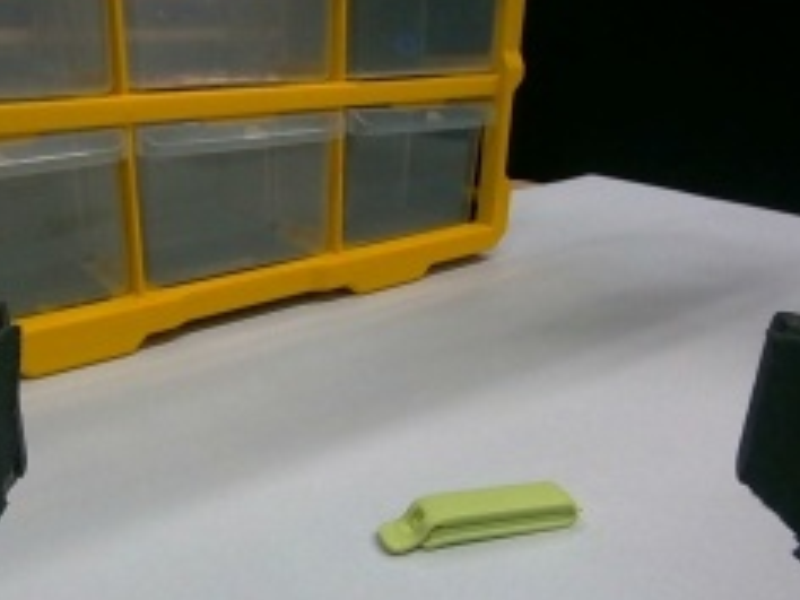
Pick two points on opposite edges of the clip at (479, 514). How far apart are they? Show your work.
Real size: about 6.5 cm
Edges: (376, 531), (573, 499)
Apparent size = sqrt((573 - 376)^2 + (531 - 499)^2) = 200 px
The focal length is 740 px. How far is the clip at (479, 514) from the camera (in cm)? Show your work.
Distance from the camera = focal length * real size / apparent size = 740 * 6.5 / 200 = 24.1 cm
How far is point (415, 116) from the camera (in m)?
0.419
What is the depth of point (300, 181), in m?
0.395
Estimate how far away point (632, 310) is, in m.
0.413
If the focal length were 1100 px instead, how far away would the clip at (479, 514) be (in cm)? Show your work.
Distance from the camera = focal length * real size / apparent size = 1100 * 6.5 / 200 = 35.8 cm
